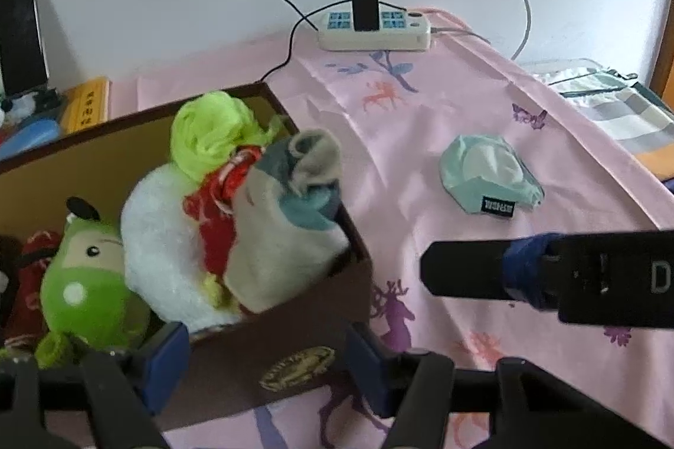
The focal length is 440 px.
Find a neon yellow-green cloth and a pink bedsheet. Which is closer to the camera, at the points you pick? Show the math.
Neon yellow-green cloth: at (213, 123), depth ≈ 28.5 cm
Pink bedsheet: at (394, 110), depth ≈ 47.9 cm
Compare the depths: 28.5 < 47.9
Closer to the camera: neon yellow-green cloth
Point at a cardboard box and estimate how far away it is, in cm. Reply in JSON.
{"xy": [282, 352], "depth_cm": 20.9}
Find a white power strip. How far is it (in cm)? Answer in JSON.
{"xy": [401, 30], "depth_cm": 57.5}
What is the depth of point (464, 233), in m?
0.341
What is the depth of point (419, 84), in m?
0.520
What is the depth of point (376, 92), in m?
0.512
